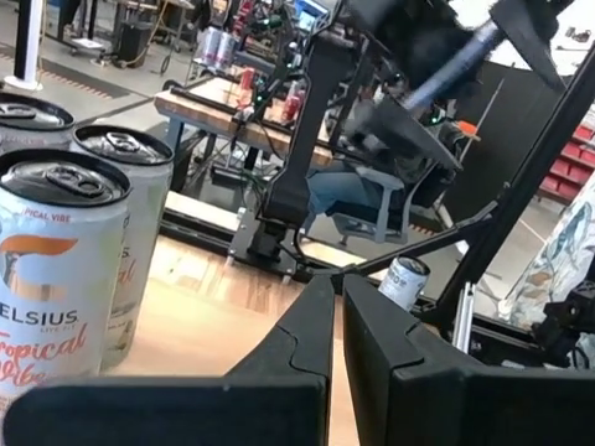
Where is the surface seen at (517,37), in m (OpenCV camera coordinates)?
(0.142, -0.119, 0.257)

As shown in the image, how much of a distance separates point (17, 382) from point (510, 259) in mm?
3965

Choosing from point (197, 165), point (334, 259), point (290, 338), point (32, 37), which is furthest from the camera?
point (32, 37)

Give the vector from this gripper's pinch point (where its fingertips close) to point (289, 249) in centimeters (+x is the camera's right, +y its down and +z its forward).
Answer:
(-2.5, 3.1, 66.3)

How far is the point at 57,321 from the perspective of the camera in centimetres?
17.6

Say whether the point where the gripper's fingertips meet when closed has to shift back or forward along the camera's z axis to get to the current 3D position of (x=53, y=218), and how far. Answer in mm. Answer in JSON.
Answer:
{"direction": "forward", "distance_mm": 45}

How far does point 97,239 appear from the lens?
0.552 feet

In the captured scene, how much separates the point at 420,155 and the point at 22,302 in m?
0.28

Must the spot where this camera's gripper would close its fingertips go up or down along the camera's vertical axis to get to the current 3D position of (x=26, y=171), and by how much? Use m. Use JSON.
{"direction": "up", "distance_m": 0.042}

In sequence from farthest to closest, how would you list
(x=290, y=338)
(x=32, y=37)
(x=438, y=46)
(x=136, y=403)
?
1. (x=32, y=37)
2. (x=438, y=46)
3. (x=290, y=338)
4. (x=136, y=403)

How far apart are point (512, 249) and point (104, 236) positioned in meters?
4.19

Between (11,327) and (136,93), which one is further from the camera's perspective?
(136,93)

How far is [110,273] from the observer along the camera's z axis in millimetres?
187

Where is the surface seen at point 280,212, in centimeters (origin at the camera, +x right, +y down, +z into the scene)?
(-2.9, -1.8, 69.5)

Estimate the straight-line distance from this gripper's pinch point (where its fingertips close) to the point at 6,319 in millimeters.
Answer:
150

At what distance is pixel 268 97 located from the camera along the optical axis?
1754 mm

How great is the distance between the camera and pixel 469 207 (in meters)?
3.95

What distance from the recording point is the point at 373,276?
0.80 m

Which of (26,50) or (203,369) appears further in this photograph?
(26,50)

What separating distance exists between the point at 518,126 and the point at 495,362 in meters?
3.31

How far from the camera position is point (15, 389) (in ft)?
0.61

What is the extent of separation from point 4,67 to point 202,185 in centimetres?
257.0

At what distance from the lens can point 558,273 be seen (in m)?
2.44

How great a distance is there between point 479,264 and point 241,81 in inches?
73.30

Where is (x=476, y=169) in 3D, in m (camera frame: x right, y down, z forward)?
(1.761, -0.530, 3.937)

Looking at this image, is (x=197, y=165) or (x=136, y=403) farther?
(x=197, y=165)

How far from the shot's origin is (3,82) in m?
3.35
